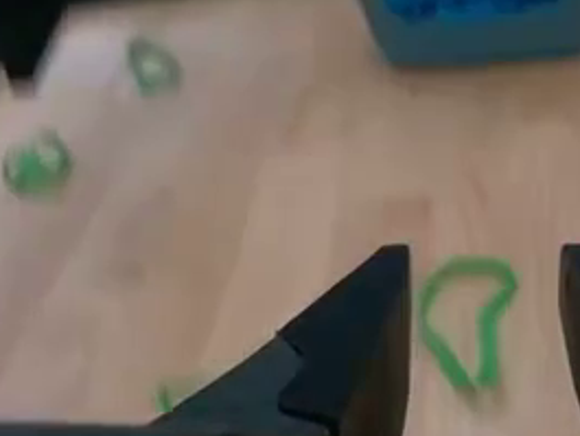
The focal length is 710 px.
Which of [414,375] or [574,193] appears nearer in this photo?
[414,375]

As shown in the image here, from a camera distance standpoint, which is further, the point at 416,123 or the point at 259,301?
the point at 416,123

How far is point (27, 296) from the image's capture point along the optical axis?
378 millimetres

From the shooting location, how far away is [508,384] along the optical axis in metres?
0.26

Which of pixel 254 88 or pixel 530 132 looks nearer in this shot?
pixel 530 132

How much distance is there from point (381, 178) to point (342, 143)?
4.2 centimetres

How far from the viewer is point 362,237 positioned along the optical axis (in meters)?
0.34

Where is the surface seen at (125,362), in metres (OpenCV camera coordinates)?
(-0.068, 0.061, 0.326)

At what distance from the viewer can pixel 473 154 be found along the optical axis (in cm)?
35.6

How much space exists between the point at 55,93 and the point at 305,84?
0.19m

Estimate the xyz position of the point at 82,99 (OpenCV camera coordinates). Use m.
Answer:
(-0.140, -0.083, 0.518)

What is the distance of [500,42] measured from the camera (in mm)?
392

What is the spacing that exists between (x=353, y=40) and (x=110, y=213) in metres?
0.19

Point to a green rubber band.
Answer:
(467, 318)

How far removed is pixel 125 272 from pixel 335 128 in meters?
0.14

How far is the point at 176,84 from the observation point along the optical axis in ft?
1.63

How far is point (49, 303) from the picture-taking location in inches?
14.54

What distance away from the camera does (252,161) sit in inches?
16.02
